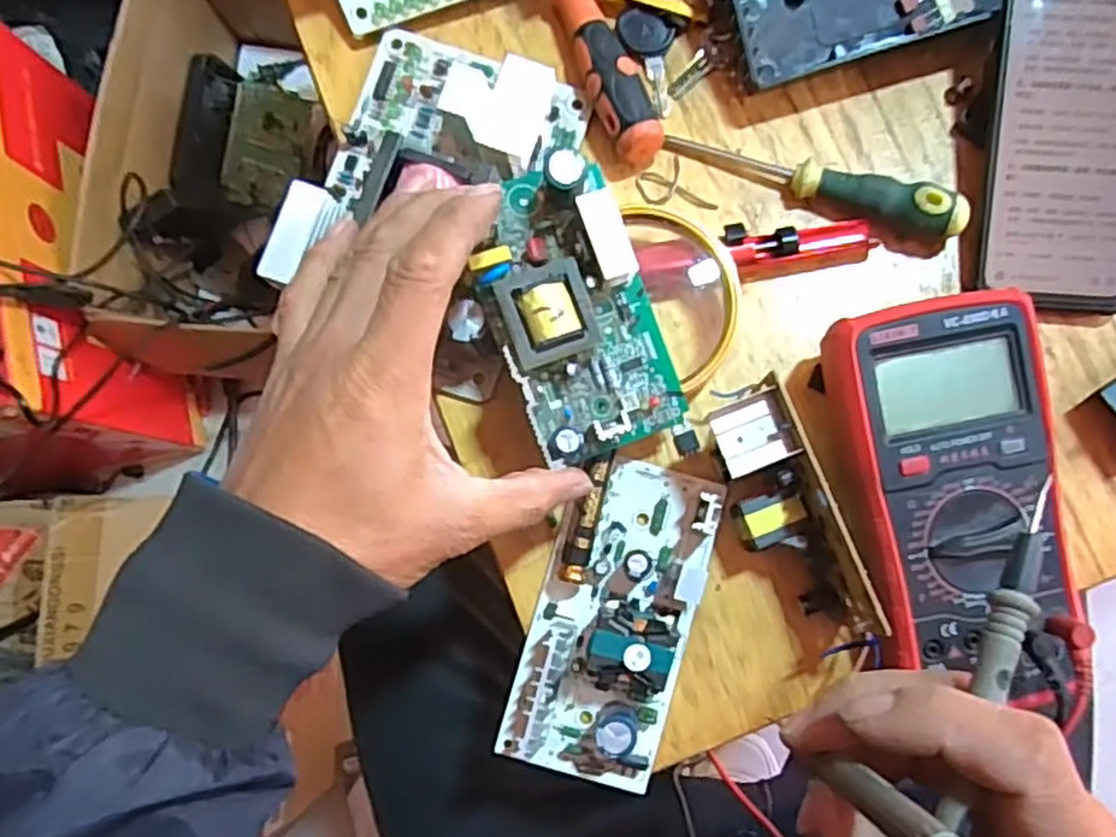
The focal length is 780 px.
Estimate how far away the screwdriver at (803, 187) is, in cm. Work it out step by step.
Opposite edges: (668, 135), (945, 245)
Real span parallel to the image plane ≈ 14.6 cm
Span in pixels = √((945 - 668)² + (245 - 135)²) = 298 px
Depth = focal length · real span / span in pixels = 780 · 14.6 / 298 = 38.2 cm
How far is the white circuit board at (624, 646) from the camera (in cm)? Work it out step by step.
Opposite edges: (660, 466), (571, 776)
Real span parallel to the image plane ≈ 14.4 cm
Span in pixels = √((660 - 571)² + (776 - 466)²) = 323 px
Depth = focal length · real span / span in pixels = 780 · 14.4 / 323 = 34.8 cm
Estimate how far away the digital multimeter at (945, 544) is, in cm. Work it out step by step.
Opposite edges: (1006, 289), (1080, 773)
Real span parallel to the image plane ≈ 21.8 cm
Span in pixels = √((1080 - 1006)² + (773 - 289)²) = 490 px
Depth = focal length · real span / span in pixels = 780 · 21.8 / 490 = 34.7 cm
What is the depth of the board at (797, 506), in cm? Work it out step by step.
Opposite edges: (760, 381), (872, 642)
Real span parallel to the image plane ≈ 12.6 cm
Span in pixels = √((872 - 760)² + (642 - 381)²) = 284 px
Depth = focal length · real span / span in pixels = 780 · 12.6 / 284 = 34.6 cm
